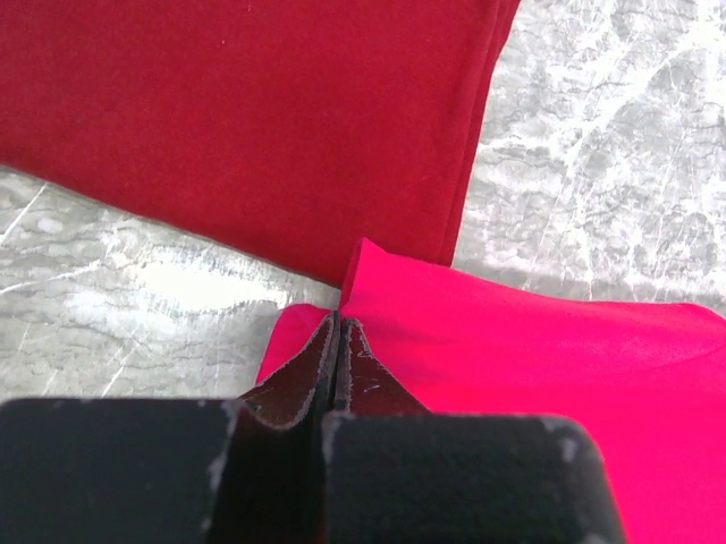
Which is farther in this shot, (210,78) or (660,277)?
(660,277)

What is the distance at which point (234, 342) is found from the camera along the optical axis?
21.6 centimetres

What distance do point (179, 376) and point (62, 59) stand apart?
149mm

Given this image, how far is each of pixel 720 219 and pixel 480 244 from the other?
188mm

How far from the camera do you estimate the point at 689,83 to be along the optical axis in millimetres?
308

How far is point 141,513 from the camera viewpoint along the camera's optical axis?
29 millimetres

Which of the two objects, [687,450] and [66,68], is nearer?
[66,68]

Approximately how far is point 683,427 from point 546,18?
0.865ft

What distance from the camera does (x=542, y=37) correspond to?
0.919 feet

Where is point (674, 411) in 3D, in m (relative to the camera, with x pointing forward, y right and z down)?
(0.251, 0.179, 0.079)

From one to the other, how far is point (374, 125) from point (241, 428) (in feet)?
0.676

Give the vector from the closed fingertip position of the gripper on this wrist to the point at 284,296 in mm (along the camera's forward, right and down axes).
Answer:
(75, -33, -7)

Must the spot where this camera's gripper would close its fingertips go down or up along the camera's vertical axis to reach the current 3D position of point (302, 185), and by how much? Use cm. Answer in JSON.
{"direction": "up", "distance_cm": 6.0}

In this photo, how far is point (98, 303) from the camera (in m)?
0.202

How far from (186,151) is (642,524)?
314mm

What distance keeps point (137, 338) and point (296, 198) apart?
9.8 centimetres

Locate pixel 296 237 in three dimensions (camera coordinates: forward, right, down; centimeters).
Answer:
(21.0, -3.1, -1.8)

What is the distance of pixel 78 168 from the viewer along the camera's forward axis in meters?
0.187

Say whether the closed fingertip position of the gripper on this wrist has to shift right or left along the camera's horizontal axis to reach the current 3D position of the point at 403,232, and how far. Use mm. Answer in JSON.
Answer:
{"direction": "right", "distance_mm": 27}

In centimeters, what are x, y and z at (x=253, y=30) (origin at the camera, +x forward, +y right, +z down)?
(21.0, -5.1, -11.7)

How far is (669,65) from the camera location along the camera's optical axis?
30.5cm

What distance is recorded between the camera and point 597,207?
0.278 m

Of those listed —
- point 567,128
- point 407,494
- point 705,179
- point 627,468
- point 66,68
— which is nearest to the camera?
point 407,494

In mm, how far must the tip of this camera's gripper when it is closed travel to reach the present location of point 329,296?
81

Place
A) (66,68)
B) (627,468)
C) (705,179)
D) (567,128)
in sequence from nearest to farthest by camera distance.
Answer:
(66,68)
(627,468)
(567,128)
(705,179)

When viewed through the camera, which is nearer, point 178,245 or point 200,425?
point 200,425

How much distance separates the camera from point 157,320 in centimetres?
20.8
